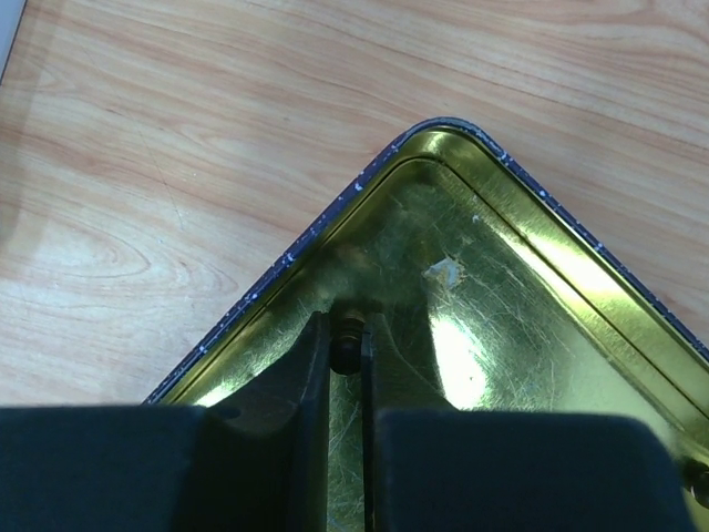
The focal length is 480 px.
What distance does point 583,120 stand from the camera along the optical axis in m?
0.156

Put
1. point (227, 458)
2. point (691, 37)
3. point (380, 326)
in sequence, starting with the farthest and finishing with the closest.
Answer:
point (691, 37)
point (380, 326)
point (227, 458)

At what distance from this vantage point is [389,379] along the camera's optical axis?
89 millimetres

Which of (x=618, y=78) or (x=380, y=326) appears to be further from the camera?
(x=618, y=78)

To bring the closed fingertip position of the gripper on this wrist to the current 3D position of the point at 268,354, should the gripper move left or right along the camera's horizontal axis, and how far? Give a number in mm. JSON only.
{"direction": "left", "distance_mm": 28}

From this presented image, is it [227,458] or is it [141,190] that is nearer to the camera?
[227,458]

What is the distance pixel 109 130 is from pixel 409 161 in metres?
0.104

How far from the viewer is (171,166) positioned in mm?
165

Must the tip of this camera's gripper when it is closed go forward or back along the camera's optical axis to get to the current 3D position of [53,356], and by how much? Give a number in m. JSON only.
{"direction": "forward", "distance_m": 0.022}

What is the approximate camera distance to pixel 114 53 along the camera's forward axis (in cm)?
16.4

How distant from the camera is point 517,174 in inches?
4.82

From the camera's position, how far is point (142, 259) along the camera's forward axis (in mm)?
167

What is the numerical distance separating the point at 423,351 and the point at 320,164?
0.238 feet

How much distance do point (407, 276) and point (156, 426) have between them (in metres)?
0.129

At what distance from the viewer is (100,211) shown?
0.549 ft

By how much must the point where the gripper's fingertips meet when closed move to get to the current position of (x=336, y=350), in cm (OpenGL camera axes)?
(-0.4, -0.3, 2.9)

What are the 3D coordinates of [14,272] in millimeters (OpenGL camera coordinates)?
(-119, -2, -170)

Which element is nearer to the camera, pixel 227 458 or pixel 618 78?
pixel 227 458

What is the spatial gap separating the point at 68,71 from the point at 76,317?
85 mm

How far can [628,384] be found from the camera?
0.157 metres

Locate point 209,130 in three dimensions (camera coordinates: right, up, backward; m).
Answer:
(-0.049, 0.046, -0.164)

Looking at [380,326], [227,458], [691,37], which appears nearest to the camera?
[227,458]

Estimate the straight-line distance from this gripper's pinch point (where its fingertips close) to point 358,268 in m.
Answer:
0.021

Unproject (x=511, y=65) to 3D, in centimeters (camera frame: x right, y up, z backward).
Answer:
(5.2, 6.7, -15.6)

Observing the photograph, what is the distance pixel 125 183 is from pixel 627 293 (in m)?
0.168

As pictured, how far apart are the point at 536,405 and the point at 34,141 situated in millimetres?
196

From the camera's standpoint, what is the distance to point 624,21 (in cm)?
15.3
